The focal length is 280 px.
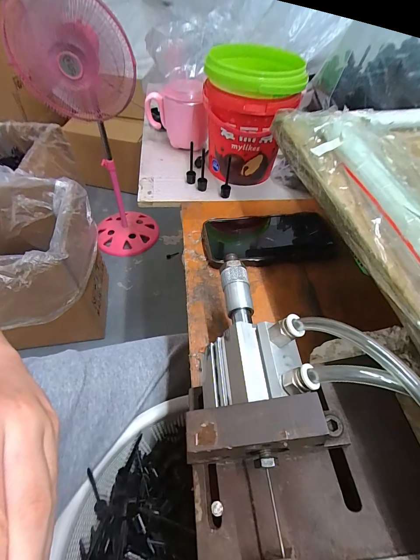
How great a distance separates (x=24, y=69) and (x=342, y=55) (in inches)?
36.42

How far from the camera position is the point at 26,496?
105 mm

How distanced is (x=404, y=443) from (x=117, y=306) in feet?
3.569

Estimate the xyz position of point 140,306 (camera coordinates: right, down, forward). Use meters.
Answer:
(-0.288, 0.111, 1.159)

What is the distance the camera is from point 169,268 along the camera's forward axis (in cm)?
126.8

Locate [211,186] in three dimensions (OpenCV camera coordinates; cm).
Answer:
(0.2, -14.8, 44.4)

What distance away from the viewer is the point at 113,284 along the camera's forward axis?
47.18 inches

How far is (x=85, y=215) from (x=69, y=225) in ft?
0.375

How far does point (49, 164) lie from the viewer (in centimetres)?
107.0

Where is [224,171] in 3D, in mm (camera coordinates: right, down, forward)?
(23, -173, 447)

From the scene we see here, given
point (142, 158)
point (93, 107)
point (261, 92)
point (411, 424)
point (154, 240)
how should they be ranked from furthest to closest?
point (154, 240), point (93, 107), point (142, 158), point (261, 92), point (411, 424)

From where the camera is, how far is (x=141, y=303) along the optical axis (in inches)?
45.87

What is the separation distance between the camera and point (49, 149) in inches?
42.28

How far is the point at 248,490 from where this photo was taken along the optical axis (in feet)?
0.600

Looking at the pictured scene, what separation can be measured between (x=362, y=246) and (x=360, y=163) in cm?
7.9

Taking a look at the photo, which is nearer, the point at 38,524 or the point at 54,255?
the point at 38,524

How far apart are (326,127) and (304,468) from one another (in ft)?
0.910

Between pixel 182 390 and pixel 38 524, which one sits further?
pixel 182 390

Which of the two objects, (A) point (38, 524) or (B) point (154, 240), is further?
(B) point (154, 240)

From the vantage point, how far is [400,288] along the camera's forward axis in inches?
6.24

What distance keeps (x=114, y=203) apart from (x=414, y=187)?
158.2cm

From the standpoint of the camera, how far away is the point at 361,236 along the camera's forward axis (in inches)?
7.32

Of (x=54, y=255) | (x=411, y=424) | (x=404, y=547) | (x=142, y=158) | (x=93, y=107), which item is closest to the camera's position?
(x=404, y=547)
